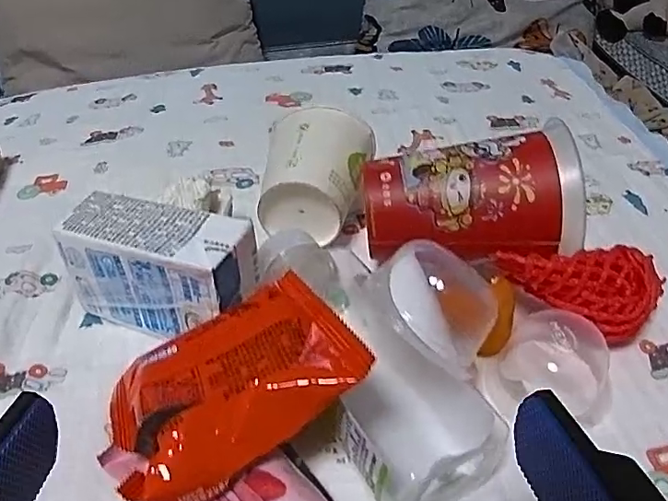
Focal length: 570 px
Q1. If the red cup at <472, 193> tows the white paper cup at <315, 173> behind it, which way is the pair heading in the image, right or left?
A) right
B) left
A1. A

Q2. An arrow drawn on the photo from the white paper cup at <315, 173> to the red cup at <472, 193> points which way horizontally, left or right?
A) right
B) left
A2. A

